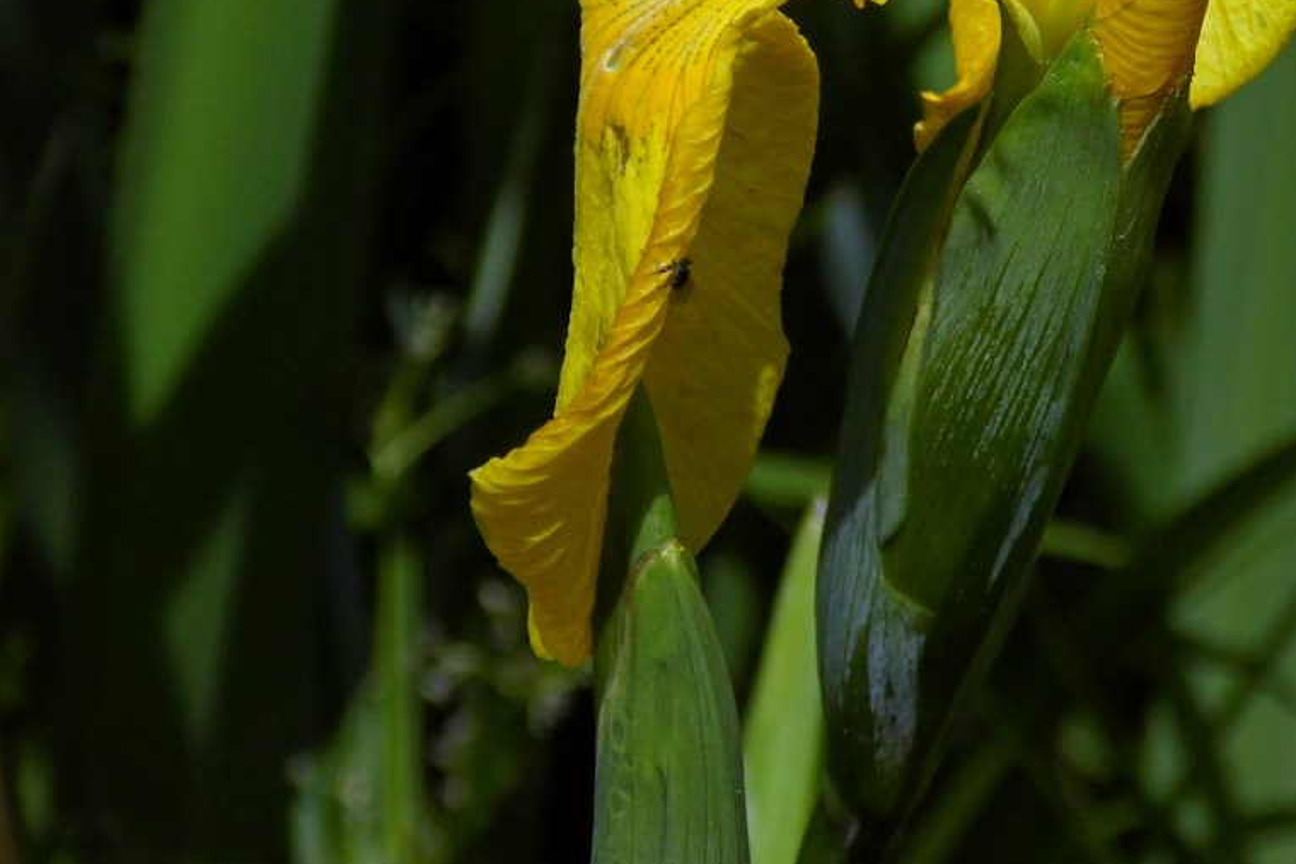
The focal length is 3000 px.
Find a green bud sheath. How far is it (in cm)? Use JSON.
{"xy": [976, 413], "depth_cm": 20.3}
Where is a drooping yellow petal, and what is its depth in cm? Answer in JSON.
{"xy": [624, 225], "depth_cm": 20.1}
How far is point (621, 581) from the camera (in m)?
0.205
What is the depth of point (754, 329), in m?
0.215
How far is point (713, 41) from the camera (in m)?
0.207
